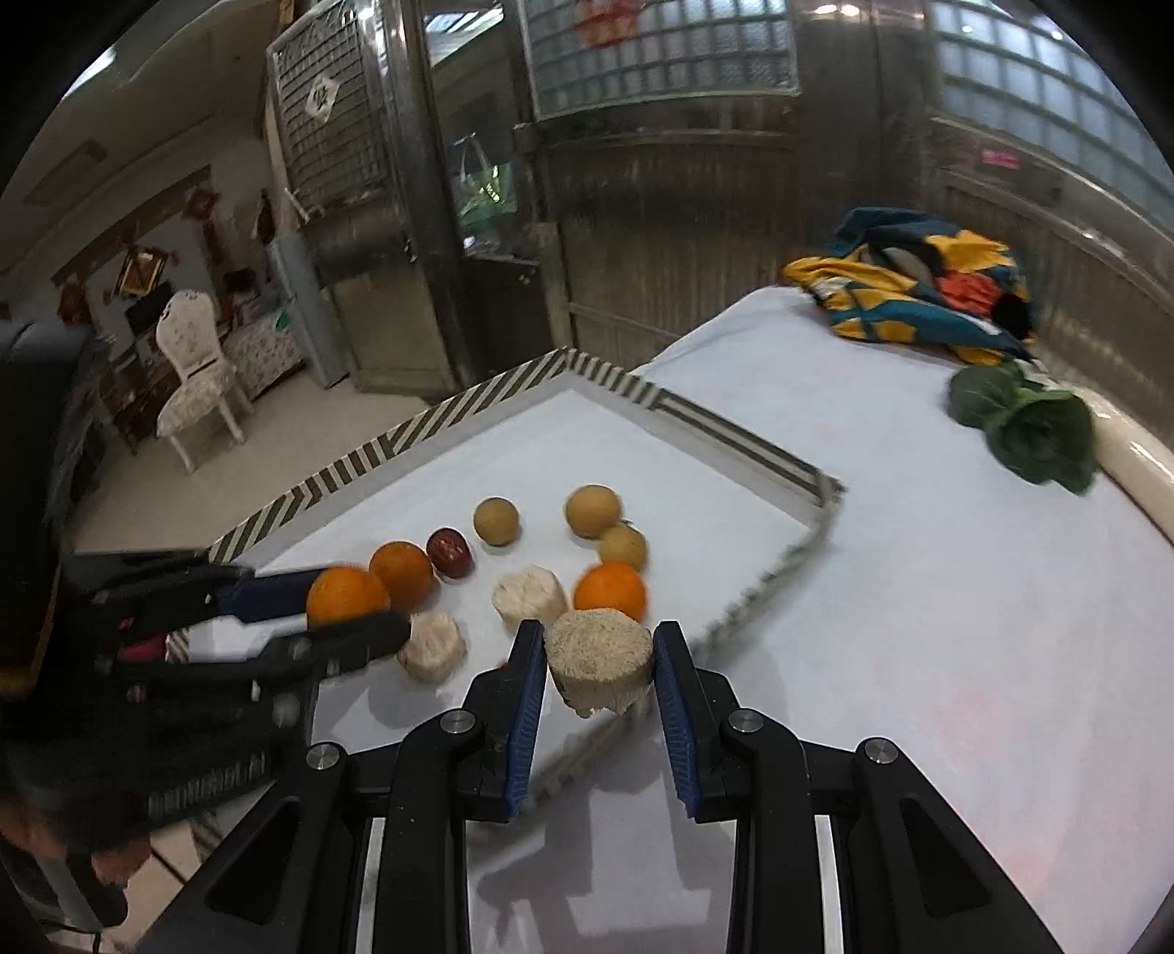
To be placed on the colourful cloth at x=927, y=276, does the orange at x=609, y=584 have to go down or up in the frame?

Up

In this image, would the beige round chunk at x=596, y=650 be right or left of the colourful cloth at x=927, y=276?

Left

Using the wrist camera's axes, express the position of the orange at x=609, y=584 relative to the beige round chunk at x=596, y=650 as left/right, up/down and forward/back distances.

Right: 0.6cm; up: 0.7cm; forward: 6.7cm

Is the beige round chunk at x=596, y=650 slimmer than 4.4cm? (yes/no)

Yes

Compared with the beige round chunk at x=596, y=650, is the colourful cloth at x=927, y=276 farther from the camera or closer to it?

Farther

